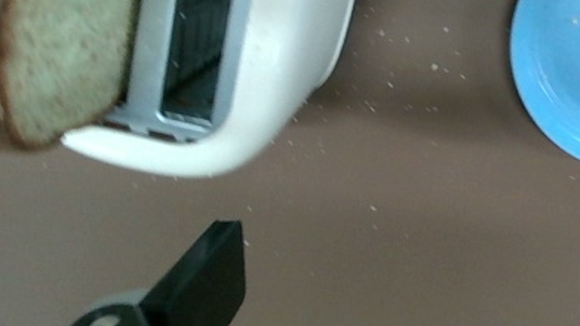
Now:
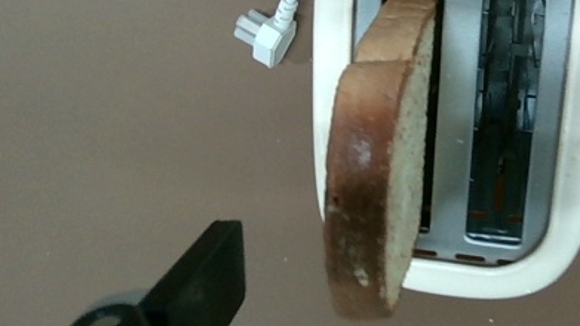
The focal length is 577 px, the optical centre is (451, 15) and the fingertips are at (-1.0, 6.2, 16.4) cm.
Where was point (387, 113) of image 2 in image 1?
out of view
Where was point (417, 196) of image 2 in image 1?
[106, 64]
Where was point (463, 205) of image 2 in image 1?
[158, 83]
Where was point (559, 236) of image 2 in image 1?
[241, 120]
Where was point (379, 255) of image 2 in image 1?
out of view
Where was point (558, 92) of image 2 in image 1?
out of view
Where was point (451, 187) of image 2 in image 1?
[149, 65]
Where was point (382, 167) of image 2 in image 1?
out of view
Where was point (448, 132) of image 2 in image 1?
[151, 13]
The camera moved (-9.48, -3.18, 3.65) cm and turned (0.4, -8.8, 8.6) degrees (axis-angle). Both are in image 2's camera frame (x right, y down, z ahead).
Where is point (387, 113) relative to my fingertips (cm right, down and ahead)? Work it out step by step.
Match in image 1: out of view, so can't triangulate
Depth by eye ≈ 17.1 cm
Right of the camera = (x - centre x) * depth / focal length = (387 - 451) * 17.1 / 577 = -1.9 cm
Down from the camera = (y - centre y) * depth / focal length = (113 - 15) * 17.1 / 577 = 2.9 cm
Offset = (right, down, depth) - fingertips = (-1.9, 2.9, 17.1) - (-1.0, 6.2, 16.4) = (-0.9, -3.3, 0.7) cm
Would the fingertips close on that exact spot? no
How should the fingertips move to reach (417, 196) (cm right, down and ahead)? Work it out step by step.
Match in image 1: (106, 64)
Lens distortion: small
Without the rotation = (106, 64) rotated by (-0.4, 8.8, -8.6) degrees = (227, 105)
Disparity in x = 227 - 417 = -190 px
Pixels from centre = 227 - 451 = -224 px
Depth = (focal length * move right - pixels from centre * move ahead) / disparity = (577 * (-9.48) - (-224) * 3.65) / (-190) = (-5469.96 - (-817.6)) / (-190) = -4652.36 / (-190) = 24.5 cm
Right of the camera = (x - centre x) * depth / focal length = (417 - 451) * 24.5 / 577 = -1.4 cm
Down from the camera = (y - centre y) * depth / focal length = (196 - 15) * 24.5 / 577 = 7.7 cm
Offset = (right, down, depth) - fingertips = (-1.4, 7.7, 24.5) - (-1.0, 6.2, 16.4) = (-0.4, 1.5, 8.1) cm
Would the fingertips close on that exact spot? no
